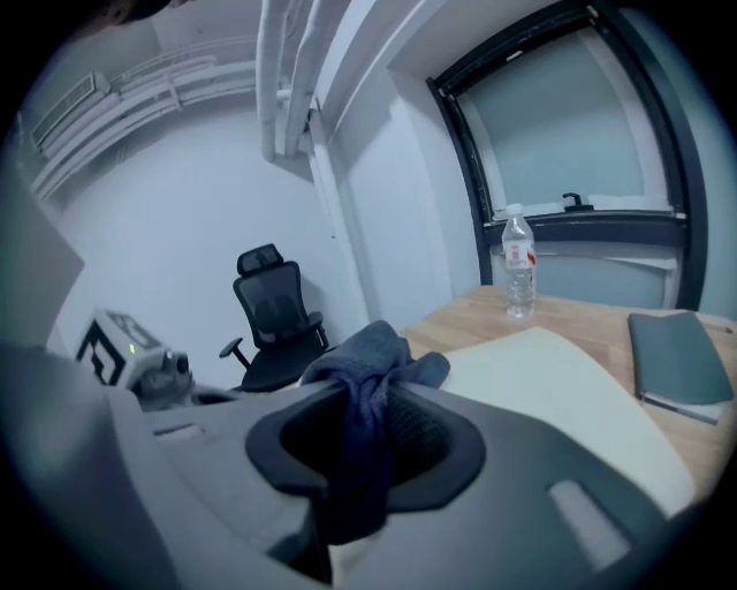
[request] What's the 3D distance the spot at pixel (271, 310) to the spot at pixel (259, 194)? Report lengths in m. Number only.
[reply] 1.016
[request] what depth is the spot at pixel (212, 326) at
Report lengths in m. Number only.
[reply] 1.172
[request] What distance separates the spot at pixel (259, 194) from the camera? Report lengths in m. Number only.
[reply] 1.241
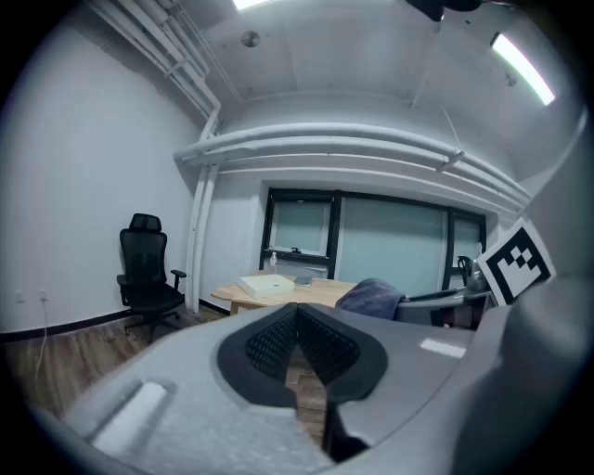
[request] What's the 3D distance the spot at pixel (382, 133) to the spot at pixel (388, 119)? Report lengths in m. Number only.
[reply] 0.877
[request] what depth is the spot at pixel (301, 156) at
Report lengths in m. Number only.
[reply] 1.445
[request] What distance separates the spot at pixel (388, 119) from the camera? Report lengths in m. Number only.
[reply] 1.282
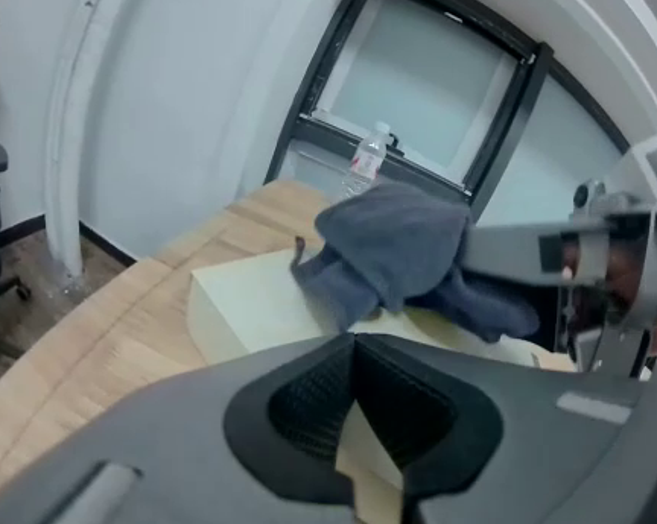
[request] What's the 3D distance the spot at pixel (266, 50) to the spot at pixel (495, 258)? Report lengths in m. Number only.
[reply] 0.793
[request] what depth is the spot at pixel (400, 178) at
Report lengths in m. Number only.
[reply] 0.923
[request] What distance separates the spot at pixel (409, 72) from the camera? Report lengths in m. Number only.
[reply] 0.752
